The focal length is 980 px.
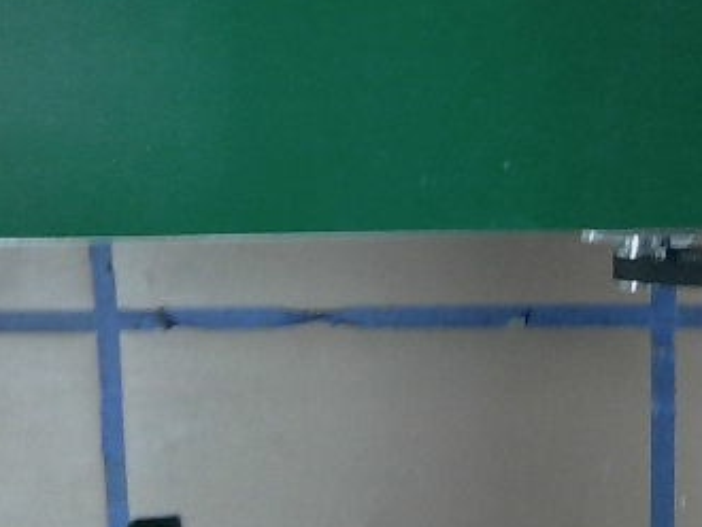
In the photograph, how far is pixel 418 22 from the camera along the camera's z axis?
0.309 m

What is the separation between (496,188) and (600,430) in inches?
5.21

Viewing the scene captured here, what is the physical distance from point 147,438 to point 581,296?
191 millimetres

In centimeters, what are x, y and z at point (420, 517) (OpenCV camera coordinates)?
(2.9, 10.4, 41.5)

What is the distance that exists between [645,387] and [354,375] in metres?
0.116

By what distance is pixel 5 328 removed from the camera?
0.429m

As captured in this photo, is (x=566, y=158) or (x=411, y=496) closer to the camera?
(x=566, y=158)

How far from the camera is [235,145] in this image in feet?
1.069

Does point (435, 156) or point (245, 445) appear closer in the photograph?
point (435, 156)

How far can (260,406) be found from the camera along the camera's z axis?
0.417m

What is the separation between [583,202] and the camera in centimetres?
31.0

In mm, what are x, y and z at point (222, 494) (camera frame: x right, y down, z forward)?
(-54, 96, 428)

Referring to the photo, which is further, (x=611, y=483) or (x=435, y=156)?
(x=611, y=483)

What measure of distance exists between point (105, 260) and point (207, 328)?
0.051 meters

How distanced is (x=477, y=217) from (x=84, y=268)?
18.3cm

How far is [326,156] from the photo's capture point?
1.054 feet

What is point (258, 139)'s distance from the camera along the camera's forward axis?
0.324 m

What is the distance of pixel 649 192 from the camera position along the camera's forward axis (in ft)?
1.003

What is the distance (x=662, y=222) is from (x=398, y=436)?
0.154m

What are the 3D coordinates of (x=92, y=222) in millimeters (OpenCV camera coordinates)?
(-87, -14, 339)

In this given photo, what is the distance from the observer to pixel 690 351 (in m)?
0.382
